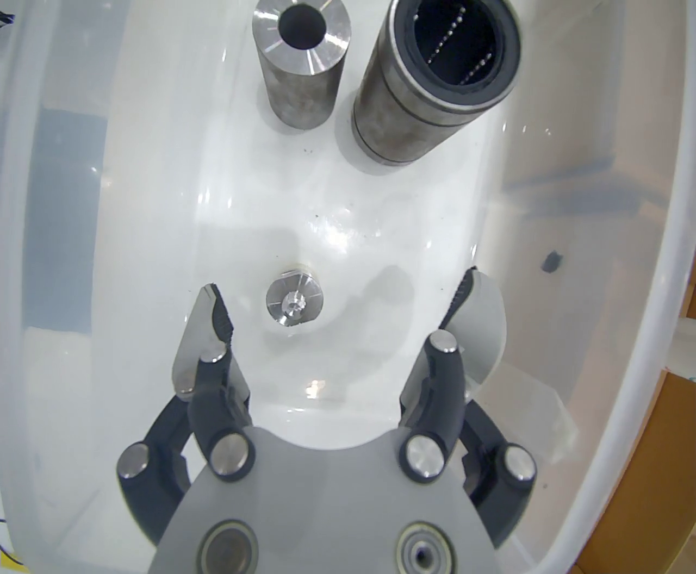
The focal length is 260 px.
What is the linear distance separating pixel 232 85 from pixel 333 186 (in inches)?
3.07

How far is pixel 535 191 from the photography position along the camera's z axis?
131 mm

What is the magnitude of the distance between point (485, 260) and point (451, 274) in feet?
0.074

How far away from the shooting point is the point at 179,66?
13.3 centimetres

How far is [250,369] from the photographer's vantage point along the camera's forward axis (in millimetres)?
165

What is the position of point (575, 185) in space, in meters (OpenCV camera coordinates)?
(0.105, -0.040, 0.110)

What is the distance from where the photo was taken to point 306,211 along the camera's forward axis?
0.155m

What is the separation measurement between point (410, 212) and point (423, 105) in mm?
78

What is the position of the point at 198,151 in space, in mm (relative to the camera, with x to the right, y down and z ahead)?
(-79, -69, 142)

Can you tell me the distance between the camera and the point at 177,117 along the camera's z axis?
0.136 m

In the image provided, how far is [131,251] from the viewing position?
0.472ft

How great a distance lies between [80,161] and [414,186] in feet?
0.635

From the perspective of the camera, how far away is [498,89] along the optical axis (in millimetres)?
87

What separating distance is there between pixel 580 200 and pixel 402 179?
8.9 centimetres

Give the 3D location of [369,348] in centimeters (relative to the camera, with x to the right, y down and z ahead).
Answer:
(1.9, 4.8, 17.2)

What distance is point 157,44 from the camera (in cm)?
13.0

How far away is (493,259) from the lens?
0.155 m

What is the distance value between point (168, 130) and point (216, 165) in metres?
0.029

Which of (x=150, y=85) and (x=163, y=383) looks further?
(x=163, y=383)
